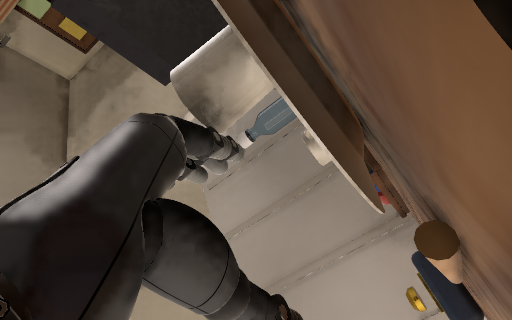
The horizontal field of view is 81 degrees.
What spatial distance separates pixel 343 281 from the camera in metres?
0.928

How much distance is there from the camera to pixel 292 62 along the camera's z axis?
5.05 inches

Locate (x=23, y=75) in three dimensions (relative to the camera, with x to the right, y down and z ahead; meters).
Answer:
(-2.008, -0.730, 2.607)

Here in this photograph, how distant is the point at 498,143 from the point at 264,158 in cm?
123.9

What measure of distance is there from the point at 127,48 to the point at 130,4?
0.174 meters

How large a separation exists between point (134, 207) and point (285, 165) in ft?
3.657

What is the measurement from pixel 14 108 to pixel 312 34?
2.955 metres

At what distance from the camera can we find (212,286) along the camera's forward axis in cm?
10.4

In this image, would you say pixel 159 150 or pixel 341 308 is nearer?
pixel 159 150

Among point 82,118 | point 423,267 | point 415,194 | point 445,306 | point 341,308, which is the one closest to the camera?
point 415,194

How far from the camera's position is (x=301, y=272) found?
1003 mm

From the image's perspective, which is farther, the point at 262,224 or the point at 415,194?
the point at 262,224

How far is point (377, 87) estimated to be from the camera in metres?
0.054

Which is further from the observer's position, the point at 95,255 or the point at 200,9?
the point at 200,9

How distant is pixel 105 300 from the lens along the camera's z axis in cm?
6.9

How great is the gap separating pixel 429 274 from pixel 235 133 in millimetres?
1023

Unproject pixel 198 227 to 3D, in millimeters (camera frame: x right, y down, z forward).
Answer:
(-19, 23, 101)

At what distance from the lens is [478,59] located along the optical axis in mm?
18

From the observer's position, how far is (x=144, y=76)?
2243mm

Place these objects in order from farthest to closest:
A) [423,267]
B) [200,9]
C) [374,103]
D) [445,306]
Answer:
[200,9], [423,267], [445,306], [374,103]

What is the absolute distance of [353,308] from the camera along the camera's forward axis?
2.911ft

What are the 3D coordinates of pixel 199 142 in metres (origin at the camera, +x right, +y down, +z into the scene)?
(-0.030, -0.009, 0.161)

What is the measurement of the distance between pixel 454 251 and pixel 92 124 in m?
2.735
